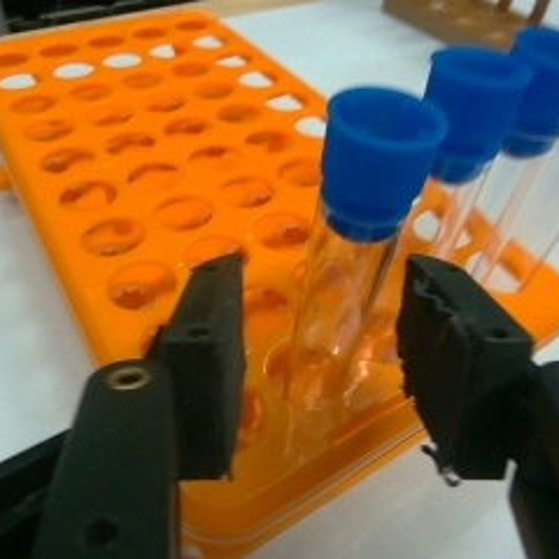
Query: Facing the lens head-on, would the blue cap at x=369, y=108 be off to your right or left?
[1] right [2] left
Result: [2] left
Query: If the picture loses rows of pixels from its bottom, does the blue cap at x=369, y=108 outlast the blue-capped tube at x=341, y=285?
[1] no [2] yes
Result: [2] yes
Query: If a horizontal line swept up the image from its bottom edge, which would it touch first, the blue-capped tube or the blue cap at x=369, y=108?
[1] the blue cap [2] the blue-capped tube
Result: [2] the blue-capped tube
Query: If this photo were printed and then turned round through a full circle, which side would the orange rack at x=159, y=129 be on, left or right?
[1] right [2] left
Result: [2] left
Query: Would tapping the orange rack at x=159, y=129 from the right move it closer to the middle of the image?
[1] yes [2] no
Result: [2] no
